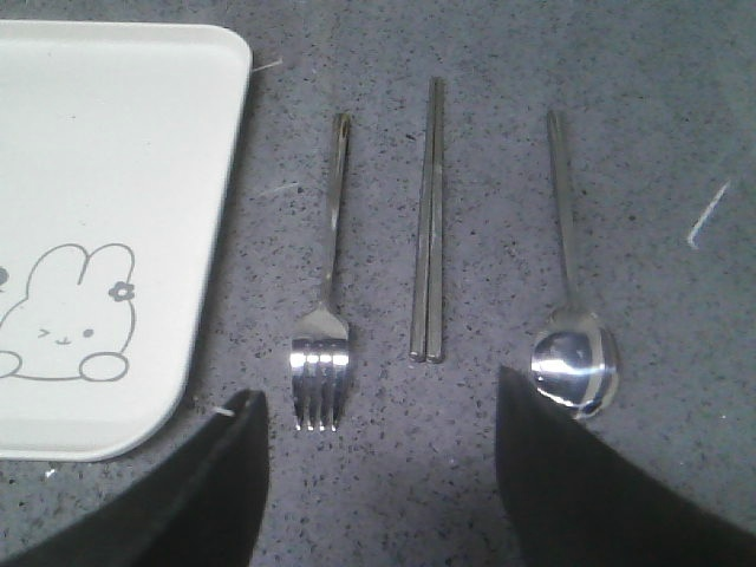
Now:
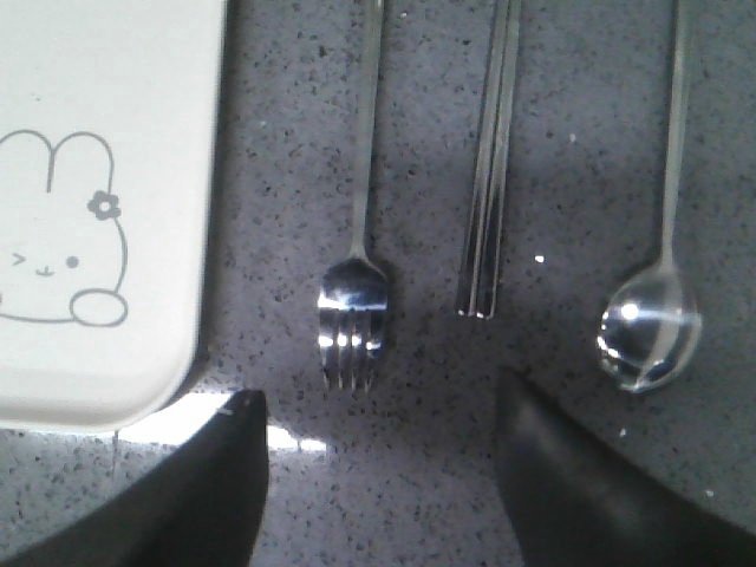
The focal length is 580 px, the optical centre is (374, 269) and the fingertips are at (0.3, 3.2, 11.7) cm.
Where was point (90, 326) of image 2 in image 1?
[94, 381]
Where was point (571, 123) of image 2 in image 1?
[488, 225]
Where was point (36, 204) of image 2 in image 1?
[66, 293]
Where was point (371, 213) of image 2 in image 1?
[337, 288]
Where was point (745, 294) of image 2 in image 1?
[654, 336]
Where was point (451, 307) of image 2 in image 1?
[406, 355]
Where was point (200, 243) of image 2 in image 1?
[195, 314]
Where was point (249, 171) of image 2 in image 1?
[241, 265]
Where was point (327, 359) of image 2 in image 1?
[298, 398]
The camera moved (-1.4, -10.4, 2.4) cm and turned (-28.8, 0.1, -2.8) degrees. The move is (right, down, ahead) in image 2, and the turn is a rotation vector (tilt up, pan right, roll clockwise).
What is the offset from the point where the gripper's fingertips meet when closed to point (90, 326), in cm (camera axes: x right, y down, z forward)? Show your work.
In image 1: (94, 381)
Lens distortion: small
Corrected for the turn = (94, 381) rotated by (28.8, -0.1, 2.8) degrees = (84, 67)
Disparity in y = 67 - 326 = -259 px
Pixels from centre = 67 - 269 = -202 px
Depth = (focal length * move down - pixels from centre * move ahead) / disparity = (580 * (-10.4) - (-202) * 2.4) / (-259) = (-6032 - (-484.8)) / (-259) = -5547.2 / (-259) = 21.4 cm
Right of the camera = (x - centre x) * depth / focal length = (90 - 374) * 21.4 / 580 = -10.5 cm
Down from the camera = (y - centre y) * depth / focal length = (326 - 269) * 21.4 / 580 = 2.1 cm
Offset = (right, down, depth) - fingertips = (-10.5, 2.1, 21.4) - (0.3, 3.2, 11.7) = (-10.8, -1.1, 9.7) cm
Between the fingers? no
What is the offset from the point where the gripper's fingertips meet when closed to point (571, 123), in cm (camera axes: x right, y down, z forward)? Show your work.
In image 1: (488, 225)
Lens distortion: small
Corrected for the turn = (488, 225) rotated by (28.8, -0.1, 2.8) degrees = (519, -102)
Disparity in y = -102 - 123 = -225 px
Pixels from centre = -102 - 269 = -371 px
Depth = (focal length * move down - pixels from centre * move ahead) / disparity = (580 * (-10.4) - (-371) * 2.4) / (-225) = (-6032 - (-890.4)) / (-225) = -5141.6 / (-225) = 22.9 cm
Right of the camera = (x - centre x) * depth / focal length = (571 - 374) * 22.9 / 580 = 7.8 cm
Down from the camera = (y - centre y) * depth / focal length = (123 - 269) * 22.9 / 580 = -5.8 cm
Offset = (right, down, depth) - fingertips = (7.8, -5.8, 22.9) - (0.3, 3.2, 11.7) = (7.5, -9.0, 11.2) cm
Between the fingers? no
